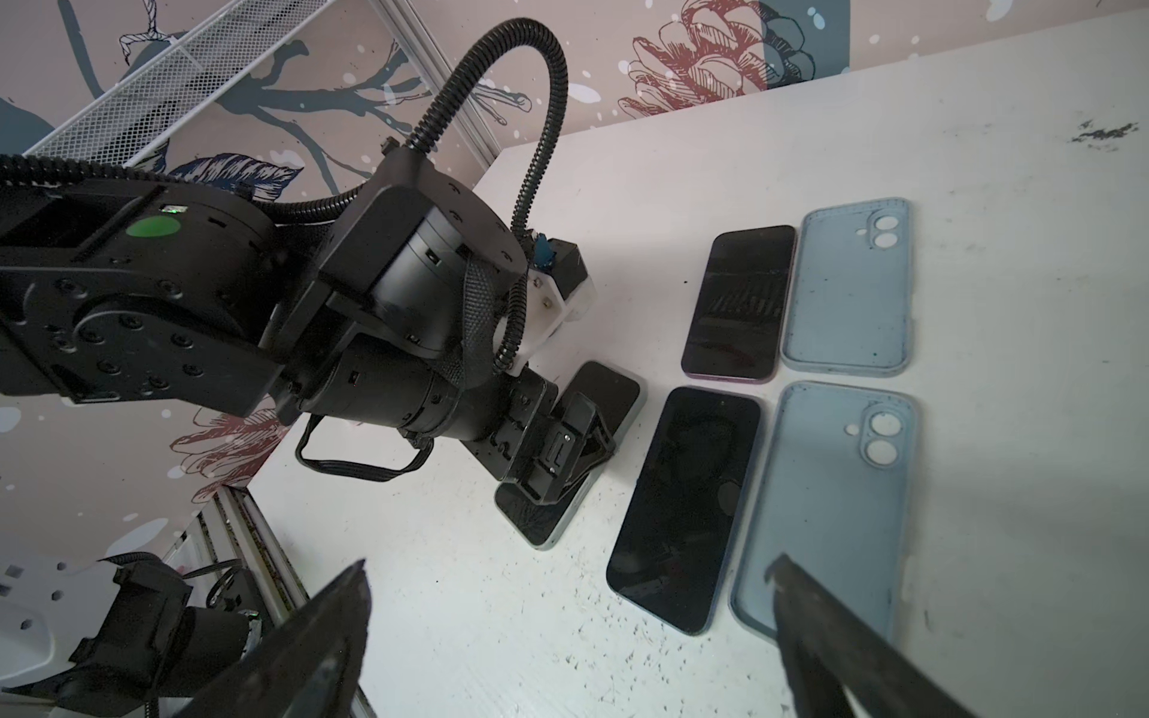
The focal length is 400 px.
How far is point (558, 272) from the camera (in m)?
0.268
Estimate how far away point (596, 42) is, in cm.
58.0
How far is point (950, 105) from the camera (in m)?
0.353
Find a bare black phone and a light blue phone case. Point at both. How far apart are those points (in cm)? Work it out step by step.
Bare black phone: at (739, 310), depth ≈ 33.5 cm
Light blue phone case: at (847, 318), depth ≈ 29.4 cm
Offset across the image ≈ 6.2 cm
Depth offset = 33.5 - 29.4 = 4.1 cm
Straight-line distance = √(offset across the image² + depth offset²) = √(6.2² + 4.1²) = 7.4 cm
